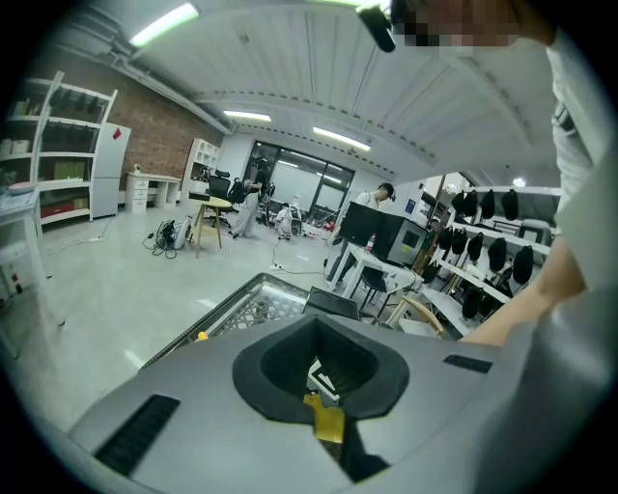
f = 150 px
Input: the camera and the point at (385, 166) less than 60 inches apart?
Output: No
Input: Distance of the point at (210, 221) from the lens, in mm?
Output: 2772 millimetres, roughly.
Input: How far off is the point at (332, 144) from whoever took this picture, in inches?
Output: Roughly 142.1 inches.
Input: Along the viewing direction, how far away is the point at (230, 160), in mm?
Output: Close to 4001 millimetres.
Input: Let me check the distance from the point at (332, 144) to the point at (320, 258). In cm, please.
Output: They're about 320.8 centimetres apart.
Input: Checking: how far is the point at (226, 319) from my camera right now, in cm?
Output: Around 37.4 centimetres.
